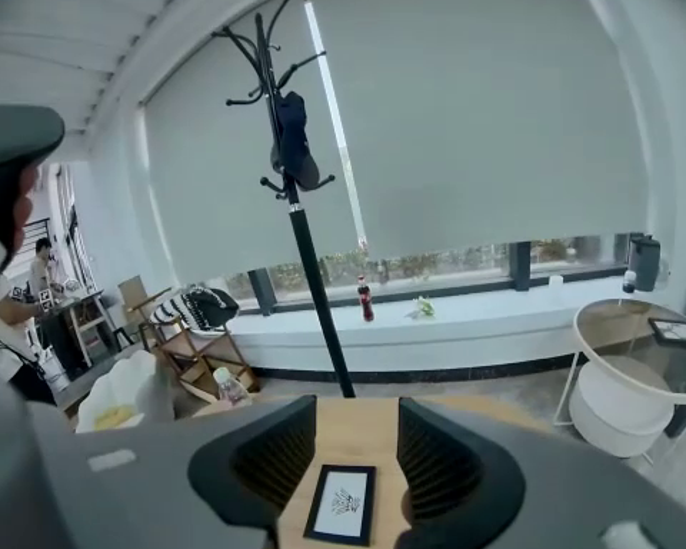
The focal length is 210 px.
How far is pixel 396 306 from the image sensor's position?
1.21 meters

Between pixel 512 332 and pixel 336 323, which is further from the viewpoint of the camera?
pixel 336 323

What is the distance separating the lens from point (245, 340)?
4.571ft

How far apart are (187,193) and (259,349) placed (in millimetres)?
1292

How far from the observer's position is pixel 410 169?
950 millimetres

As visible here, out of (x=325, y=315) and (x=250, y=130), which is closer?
(x=325, y=315)

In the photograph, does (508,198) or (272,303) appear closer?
(508,198)

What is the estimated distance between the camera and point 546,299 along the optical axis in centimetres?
80.7

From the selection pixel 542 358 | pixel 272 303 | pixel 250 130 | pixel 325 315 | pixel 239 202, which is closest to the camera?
pixel 325 315

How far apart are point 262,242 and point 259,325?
0.58m

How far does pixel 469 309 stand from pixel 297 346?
987 millimetres

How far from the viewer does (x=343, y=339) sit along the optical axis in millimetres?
1124

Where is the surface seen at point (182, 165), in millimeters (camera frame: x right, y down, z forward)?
(-1238, -853, 1375)

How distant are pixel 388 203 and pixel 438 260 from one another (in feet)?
1.57

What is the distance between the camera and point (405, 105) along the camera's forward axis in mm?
860

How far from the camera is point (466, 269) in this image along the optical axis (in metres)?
1.18

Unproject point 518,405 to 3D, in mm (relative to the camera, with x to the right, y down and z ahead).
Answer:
(817, 605, 715)

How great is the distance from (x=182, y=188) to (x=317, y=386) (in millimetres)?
1791

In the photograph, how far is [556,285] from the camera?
2.752ft

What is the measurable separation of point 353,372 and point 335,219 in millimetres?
883

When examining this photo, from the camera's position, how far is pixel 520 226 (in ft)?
2.78

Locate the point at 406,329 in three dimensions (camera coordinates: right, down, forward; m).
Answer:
(0.306, 0.264, 0.983)

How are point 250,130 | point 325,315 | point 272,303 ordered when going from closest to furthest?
point 325,315
point 250,130
point 272,303
